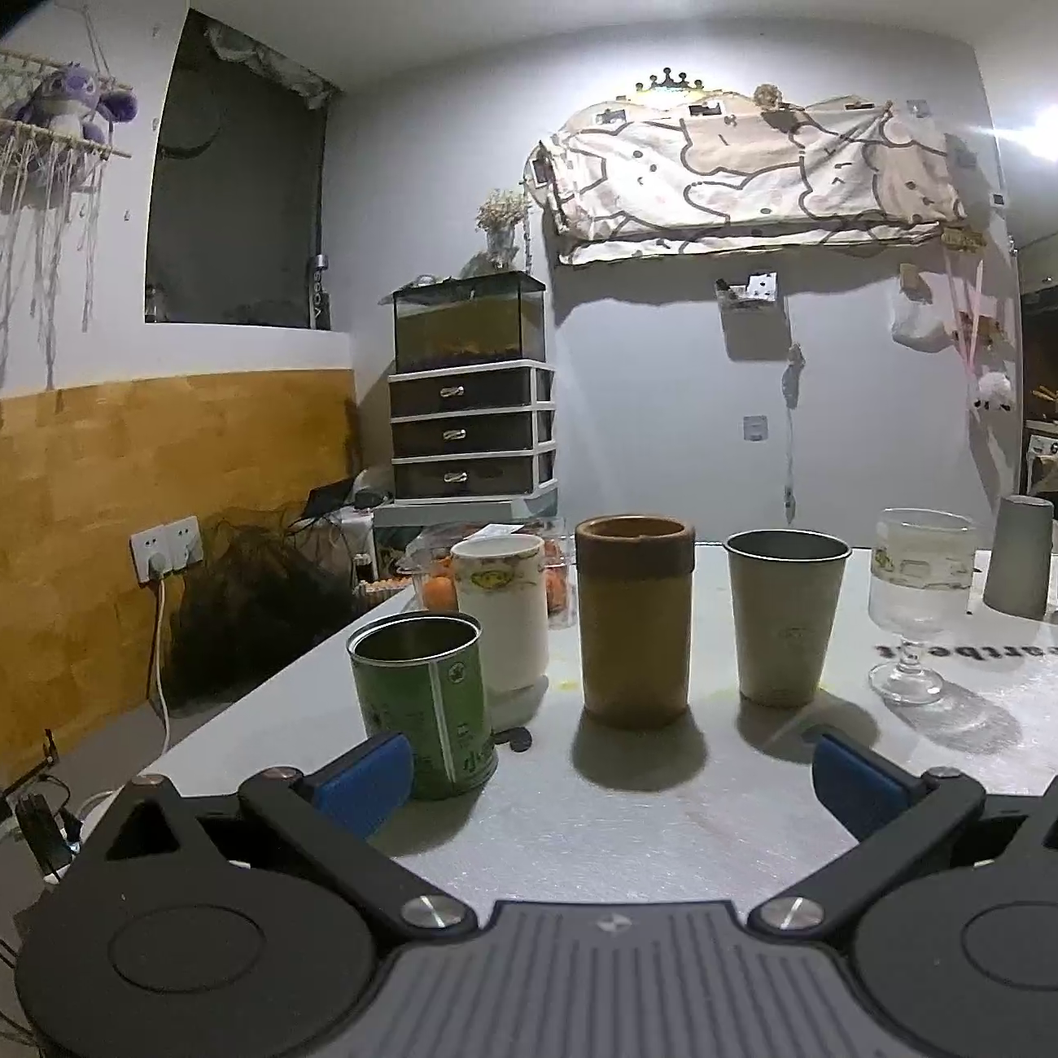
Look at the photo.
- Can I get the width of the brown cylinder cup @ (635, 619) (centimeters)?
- 6.7 cm, roughly.
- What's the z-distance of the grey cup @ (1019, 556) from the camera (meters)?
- Looks like 0.505 m.
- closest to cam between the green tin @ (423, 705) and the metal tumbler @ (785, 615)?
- It looks like the green tin is nearer.
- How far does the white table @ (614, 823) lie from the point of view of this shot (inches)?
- The camera is 11.2 in from the white table @ (614, 823).
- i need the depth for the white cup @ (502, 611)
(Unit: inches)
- Maybe 15.5 in.
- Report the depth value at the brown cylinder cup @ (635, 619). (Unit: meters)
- 0.350 m or so.
